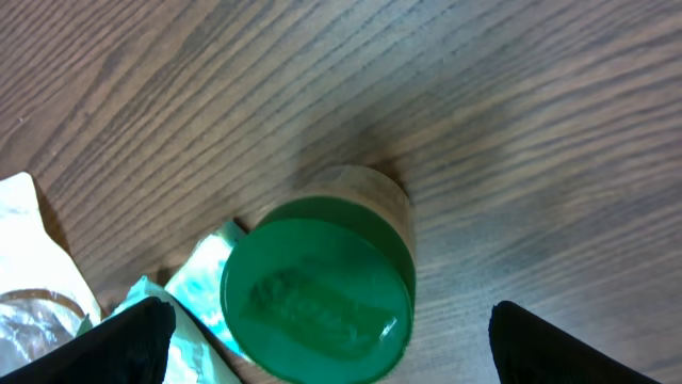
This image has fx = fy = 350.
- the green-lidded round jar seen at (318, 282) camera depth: 0.11m.
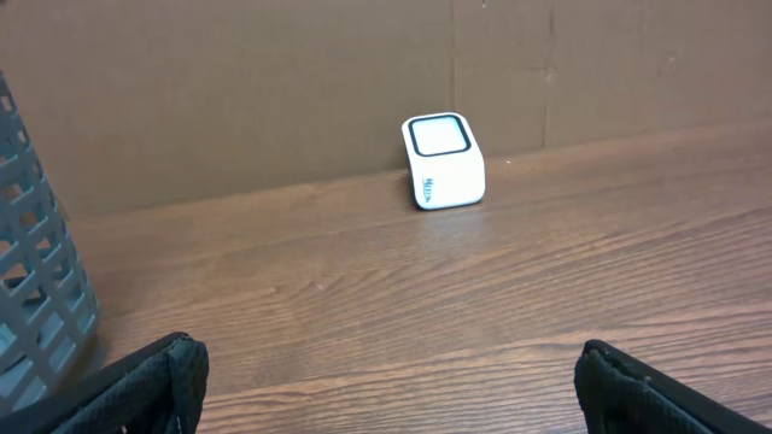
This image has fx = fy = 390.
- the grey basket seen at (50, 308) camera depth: 0.27m.
